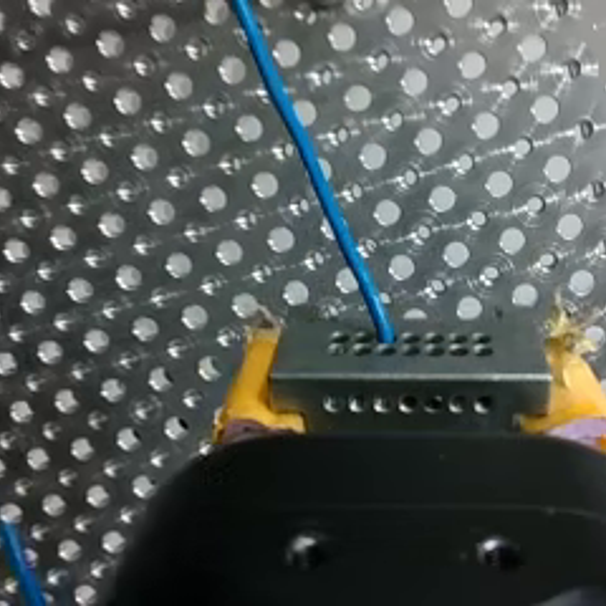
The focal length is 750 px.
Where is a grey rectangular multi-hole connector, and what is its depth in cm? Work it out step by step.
Pixel: (458, 377)
Edges: (271, 376), (549, 376)
Apparent span = 549 - 271 = 278 px
Actual span ~ 4.3 cm
Depth = focal length * actual span / apparent span = 750 * 4.3 / 278 = 11.6 cm
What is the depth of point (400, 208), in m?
0.266
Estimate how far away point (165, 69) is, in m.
0.267
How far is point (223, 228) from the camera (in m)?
0.275
